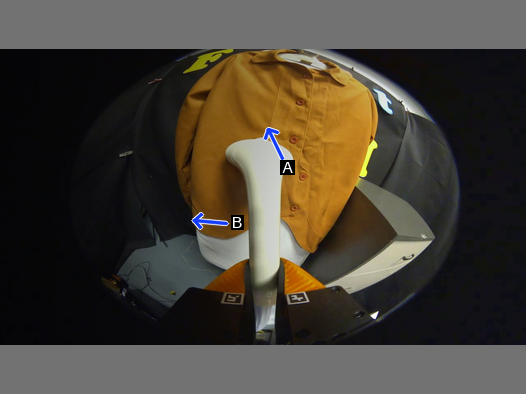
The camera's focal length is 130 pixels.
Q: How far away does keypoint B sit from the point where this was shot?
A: 295 mm
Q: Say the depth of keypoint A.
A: 213 mm
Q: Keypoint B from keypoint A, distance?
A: 285 mm
